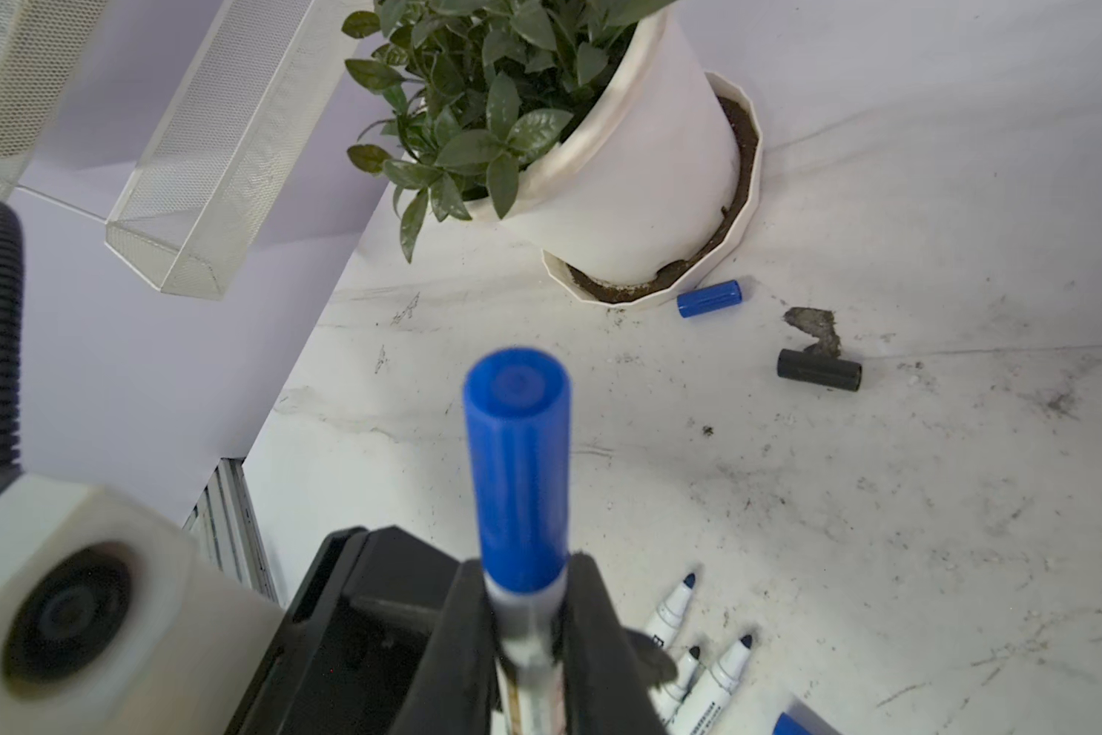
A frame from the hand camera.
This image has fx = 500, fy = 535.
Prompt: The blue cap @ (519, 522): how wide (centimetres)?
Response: About 1.2 centimetres

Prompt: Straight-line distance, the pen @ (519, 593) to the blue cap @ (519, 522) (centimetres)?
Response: About 1.6 centimetres

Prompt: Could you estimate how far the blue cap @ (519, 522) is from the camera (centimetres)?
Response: About 6.4 centimetres

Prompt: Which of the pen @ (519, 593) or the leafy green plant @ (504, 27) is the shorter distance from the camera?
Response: The pen

